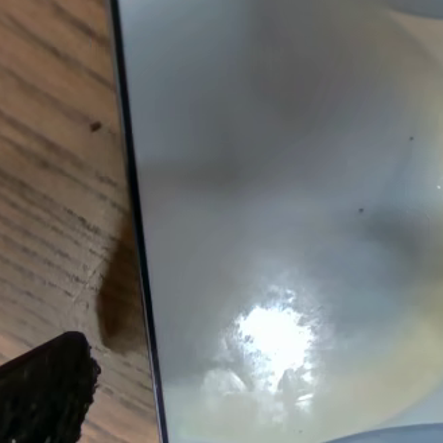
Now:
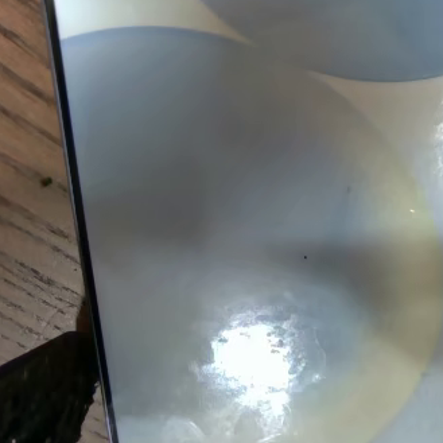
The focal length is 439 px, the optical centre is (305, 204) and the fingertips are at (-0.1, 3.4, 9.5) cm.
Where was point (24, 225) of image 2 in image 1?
[73, 172]
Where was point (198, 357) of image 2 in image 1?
[243, 311]
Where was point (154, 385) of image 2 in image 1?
[198, 335]
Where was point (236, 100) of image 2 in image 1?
[295, 42]
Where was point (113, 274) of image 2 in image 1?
[161, 223]
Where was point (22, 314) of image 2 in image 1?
[69, 262]
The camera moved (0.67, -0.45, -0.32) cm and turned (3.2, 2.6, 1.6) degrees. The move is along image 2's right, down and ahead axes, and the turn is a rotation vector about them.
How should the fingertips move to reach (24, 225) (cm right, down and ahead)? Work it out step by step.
Same point in image 1: (73, 172)
Lens distortion: small
Without the rotation = (73, 172) rotated by (-3.2, -2.6, -1.6) degrees = (47, 203)
Disparity in x = 47 − 24 = 23 px
Pixels from centre = 47 − 305 = -258 px
Depth = (focal length × move right − pixels from centre × move ahead) / disparity = (439 × 0.67 − (-258) × (-0.32)) / 23 = (294.13 − 82.56) / 23 = 211.57 / 23 = 9.2 cm
Right of the camera = (x − centre x) × depth / focal length = (24 − 305) × 9.2 / 439 = -5.9 cm
Down from the camera = (y − centre y) × depth / focal length = (225 − 204) × 9.2 / 439 = 0.4 cm
From the fingertips = (right, down, depth) − fingertips = (-5.9, 0.4, 9.2) − (-0.1, 3.4, 9.5) = (-5.8, -3.0, -0.3) cm
Is that point where the fingertips would close? no
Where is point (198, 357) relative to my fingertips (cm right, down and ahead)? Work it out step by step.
Same point in image 1: (243, 311)
Lens distortion: small
Without the rotation = (243, 311) rotated by (-3.2, -2.6, -1.6) degrees = (225, 340)
Disparity in x = 225 − 198 = 27 px
Pixels from centre = 225 − 305 = -80 px
Depth = (focal length × move right − pixels from centre × move ahead) / disparity = (439 × 0.67 − (-80) × (-0.32)) / 27 = (294.13 − 25.6) / 27 = 268.53 / 27 = 9.9 cm
Right of the camera = (x − centre x) × depth / focal length = (198 − 305) × 9.9 / 439 = -2.4 cm
Down from the camera = (y − centre y) × depth / focal length = (357 − 204) × 9.9 / 439 = 3.5 cm
From the fingertips = (right, down, depth) − fingertips = (-2.4, 3.5, 9.9) − (-0.1, 3.4, 9.5) = (-2.3, 0.1, 0.4) cm
Is that point where the fingertips would close? maybe
